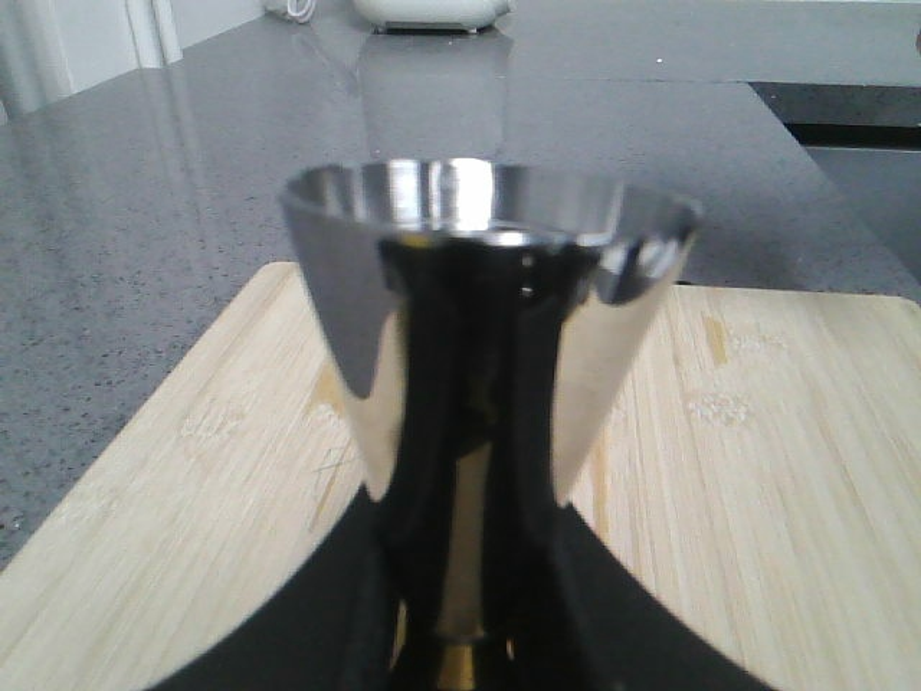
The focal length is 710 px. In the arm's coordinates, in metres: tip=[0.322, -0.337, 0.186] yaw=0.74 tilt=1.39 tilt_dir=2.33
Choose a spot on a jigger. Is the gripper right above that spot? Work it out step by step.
Jigger: at (475, 317)
Spot straight below the gripper: (458, 518)
Error right in the picture: about 0.005 m
Error up in the picture: about -0.032 m (as if seen from straight overhead; perspective puts the point's pixel above the landing spot)
Picture right, in the arm's axes = (cos(yaw), sin(yaw)) = (cos(0.74), sin(0.74)) = (0.738, 0.674)
Picture up, in the arm's axes = (-sin(yaw), cos(yaw)) = (-0.674, 0.738)
Move = error right * picture right + error up * picture up = 0.005 * (0.738, 0.674) + (-0.032) * (-0.674, 0.738) = (0.025, -0.020) m
Target = tip + move = (0.322, -0.337) + (0.025, -0.020) = (0.347, -0.357) m
Length of the move = sqrt(0.025^2 + (-0.020)^2) = 0.032 m
Lined up (within 0.02 m)? 0.032 >= 0.02, so no
